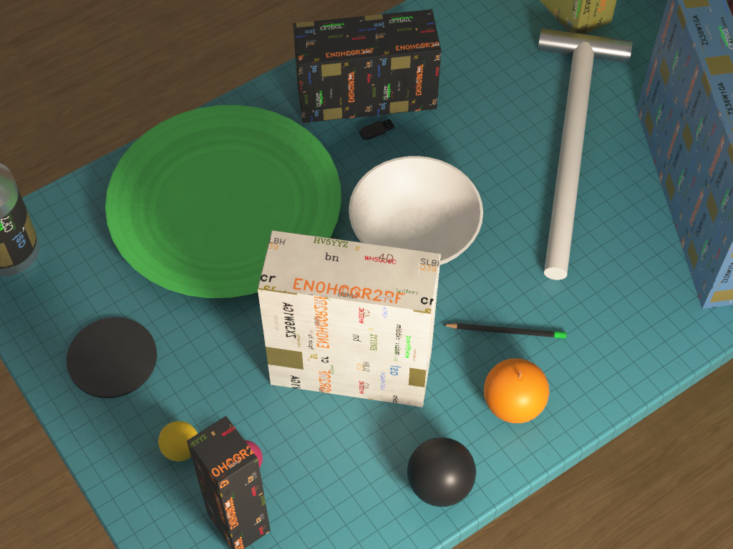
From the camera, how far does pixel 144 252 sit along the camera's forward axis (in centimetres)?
139.8

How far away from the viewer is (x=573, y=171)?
1444 millimetres

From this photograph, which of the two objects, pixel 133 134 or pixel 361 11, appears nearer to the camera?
pixel 133 134

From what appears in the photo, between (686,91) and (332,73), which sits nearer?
(686,91)

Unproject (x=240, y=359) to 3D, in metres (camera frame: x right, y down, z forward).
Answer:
(-0.131, 0.089, 1.346)

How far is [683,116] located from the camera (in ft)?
4.459

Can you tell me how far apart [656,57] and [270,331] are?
0.542 metres

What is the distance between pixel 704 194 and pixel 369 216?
358mm

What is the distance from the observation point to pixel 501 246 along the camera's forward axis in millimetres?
1420

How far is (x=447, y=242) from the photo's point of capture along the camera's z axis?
1.416 metres

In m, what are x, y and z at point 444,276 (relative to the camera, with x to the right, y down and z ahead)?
(0.085, 0.002, 1.400)

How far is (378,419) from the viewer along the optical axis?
1.311 m

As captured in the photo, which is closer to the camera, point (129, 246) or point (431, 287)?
point (431, 287)

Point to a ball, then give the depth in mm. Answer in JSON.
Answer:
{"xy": [442, 472], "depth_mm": 1212}

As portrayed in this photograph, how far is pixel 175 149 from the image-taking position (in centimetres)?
147.6

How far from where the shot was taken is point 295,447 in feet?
4.245

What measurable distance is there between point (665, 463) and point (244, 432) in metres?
1.215

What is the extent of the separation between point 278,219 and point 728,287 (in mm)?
490
